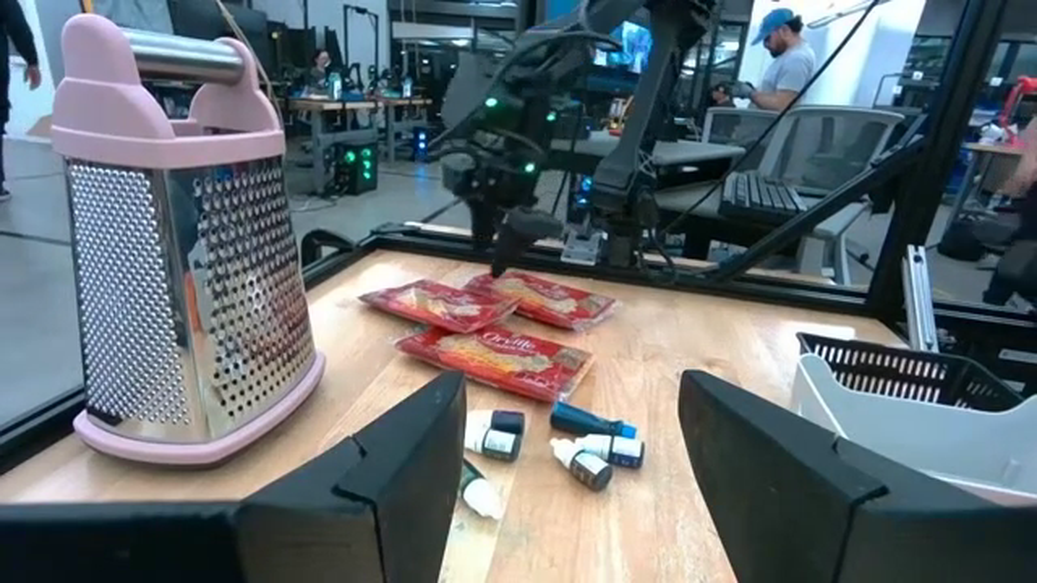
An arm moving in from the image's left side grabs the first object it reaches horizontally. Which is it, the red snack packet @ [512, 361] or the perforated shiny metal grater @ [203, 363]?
the perforated shiny metal grater
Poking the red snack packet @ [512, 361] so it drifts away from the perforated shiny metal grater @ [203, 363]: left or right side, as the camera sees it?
left
